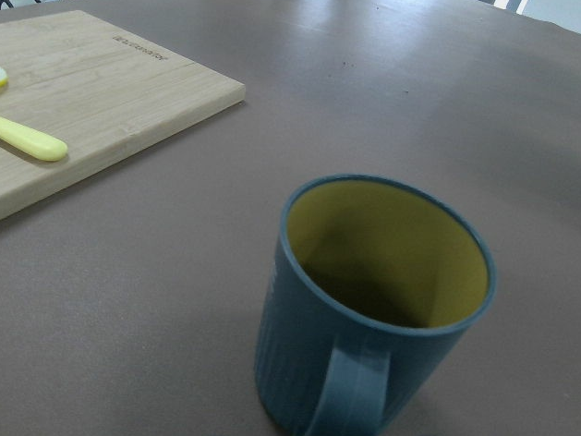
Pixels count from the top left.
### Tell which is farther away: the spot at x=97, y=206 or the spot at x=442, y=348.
The spot at x=97, y=206 lies farther out.

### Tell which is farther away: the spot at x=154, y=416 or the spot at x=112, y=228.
The spot at x=112, y=228 lies farther out.

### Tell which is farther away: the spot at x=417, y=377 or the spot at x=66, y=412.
The spot at x=66, y=412 lies farther out.

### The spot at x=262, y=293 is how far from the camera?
I'd estimate 25.3 centimeters.

